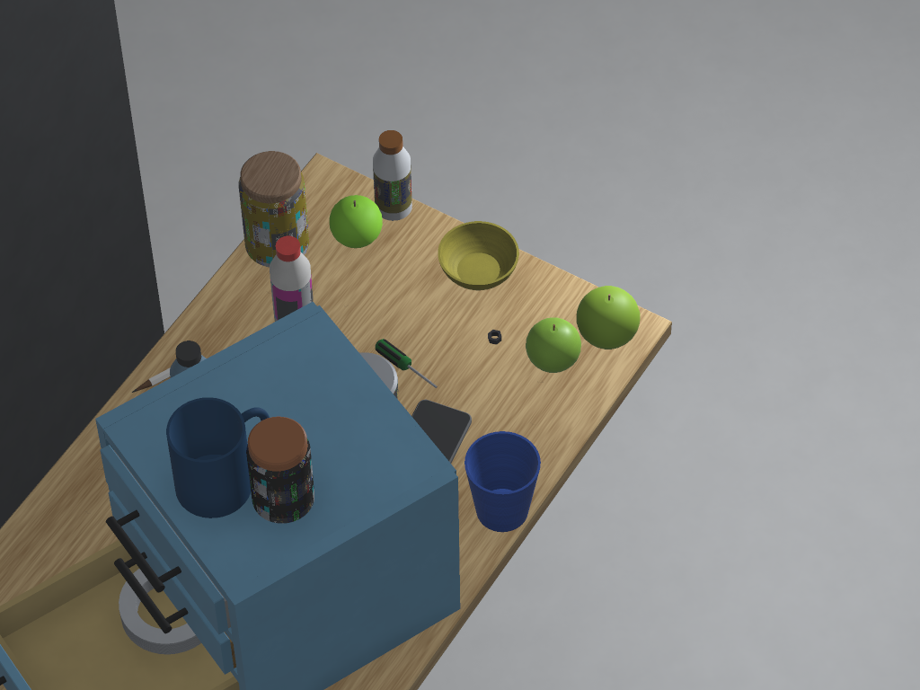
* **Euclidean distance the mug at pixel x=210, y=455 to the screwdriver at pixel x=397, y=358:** 46 centimeters
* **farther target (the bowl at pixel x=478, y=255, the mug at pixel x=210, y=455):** the bowl
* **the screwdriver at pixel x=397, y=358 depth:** 358 centimeters
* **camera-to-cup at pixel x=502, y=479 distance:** 347 centimeters
